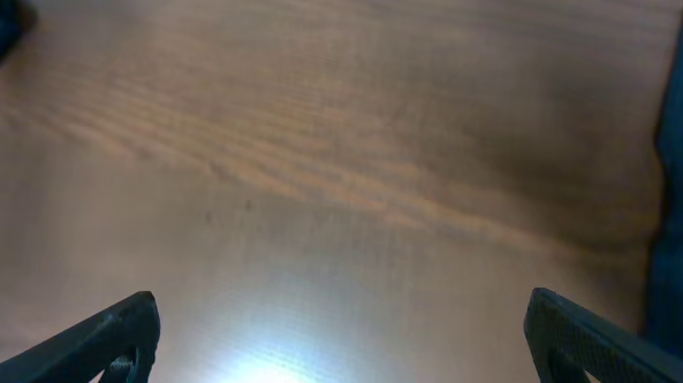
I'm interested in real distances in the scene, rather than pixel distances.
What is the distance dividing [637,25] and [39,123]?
58.2 centimetres

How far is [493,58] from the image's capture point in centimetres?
33.4

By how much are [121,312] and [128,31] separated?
1.357ft

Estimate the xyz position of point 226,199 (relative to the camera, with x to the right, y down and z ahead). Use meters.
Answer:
(-0.104, 0.007, 0.336)

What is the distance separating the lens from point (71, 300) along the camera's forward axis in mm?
334

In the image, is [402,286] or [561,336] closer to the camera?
[561,336]

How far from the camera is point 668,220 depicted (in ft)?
0.914

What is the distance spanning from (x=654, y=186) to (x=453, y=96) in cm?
17.2

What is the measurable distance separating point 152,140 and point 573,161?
14.90 inches

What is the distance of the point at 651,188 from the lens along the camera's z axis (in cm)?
29.3

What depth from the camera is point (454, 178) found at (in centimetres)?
31.4

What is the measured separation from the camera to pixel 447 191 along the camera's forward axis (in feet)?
1.026

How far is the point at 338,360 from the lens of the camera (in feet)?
0.965

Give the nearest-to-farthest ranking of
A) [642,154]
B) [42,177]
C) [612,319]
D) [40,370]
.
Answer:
[40,370]
[612,319]
[642,154]
[42,177]

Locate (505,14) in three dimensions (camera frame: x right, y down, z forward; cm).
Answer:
(15.2, -16.4, 34.2)

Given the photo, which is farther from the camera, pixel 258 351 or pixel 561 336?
pixel 258 351

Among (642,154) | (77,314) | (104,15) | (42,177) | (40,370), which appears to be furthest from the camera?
(104,15)

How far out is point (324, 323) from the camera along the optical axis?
30.2 cm

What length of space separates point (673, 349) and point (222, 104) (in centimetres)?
40.2

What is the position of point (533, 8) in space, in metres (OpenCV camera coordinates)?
(0.177, -0.169, 0.340)

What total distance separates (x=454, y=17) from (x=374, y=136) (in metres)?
0.139

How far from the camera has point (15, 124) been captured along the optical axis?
15.24 inches
